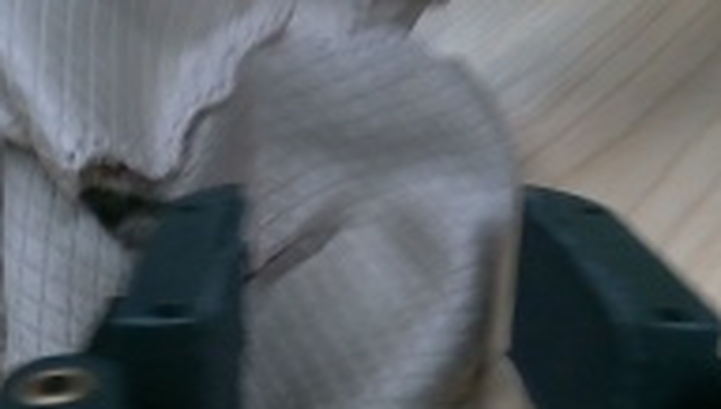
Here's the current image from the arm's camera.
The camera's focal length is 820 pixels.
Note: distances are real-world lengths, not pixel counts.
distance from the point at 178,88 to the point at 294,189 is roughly 0.02 m
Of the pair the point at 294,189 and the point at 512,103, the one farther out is the point at 512,103.
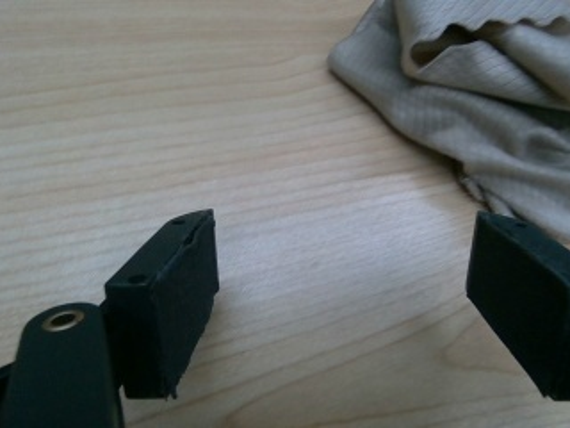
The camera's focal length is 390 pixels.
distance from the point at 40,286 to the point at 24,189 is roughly 0.03 m
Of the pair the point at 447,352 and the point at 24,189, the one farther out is the point at 24,189.
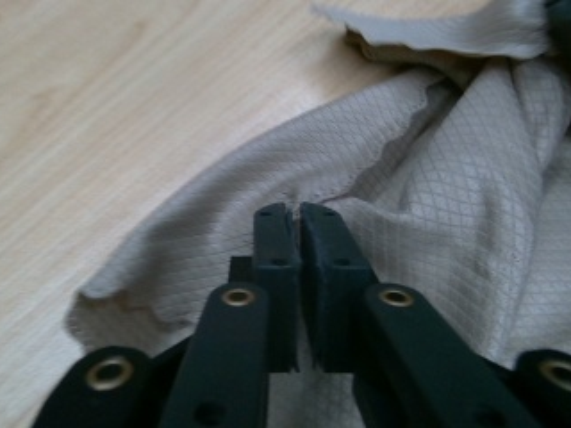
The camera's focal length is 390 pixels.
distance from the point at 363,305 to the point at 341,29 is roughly 0.12 m
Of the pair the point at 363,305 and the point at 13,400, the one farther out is the point at 13,400.
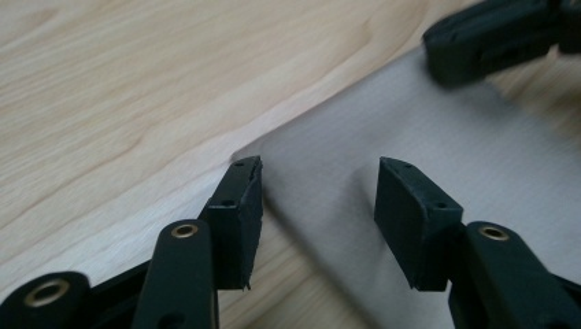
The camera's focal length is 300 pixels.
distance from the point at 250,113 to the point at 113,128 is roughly 0.06 m
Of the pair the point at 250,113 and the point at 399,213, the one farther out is the point at 250,113.
